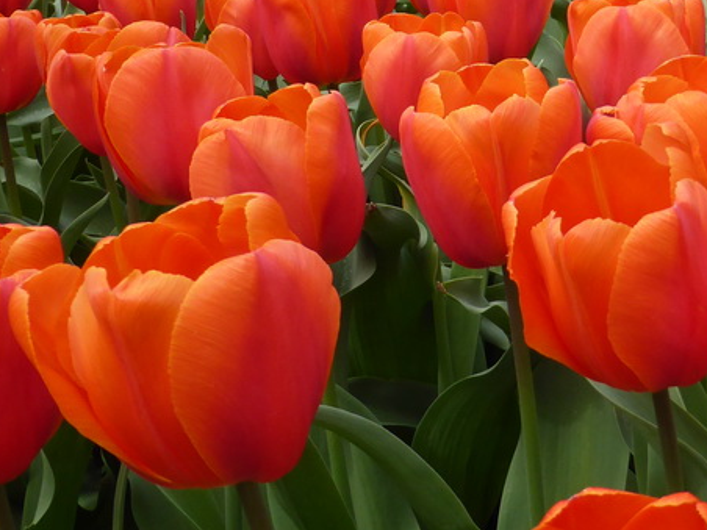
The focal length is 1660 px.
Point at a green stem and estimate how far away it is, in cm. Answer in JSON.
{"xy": [526, 397], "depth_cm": 44.0}
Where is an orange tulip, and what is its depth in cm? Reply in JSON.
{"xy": [190, 341], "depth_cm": 41.0}
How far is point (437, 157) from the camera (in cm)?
43.7
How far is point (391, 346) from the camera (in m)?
0.479
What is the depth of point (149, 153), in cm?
45.3
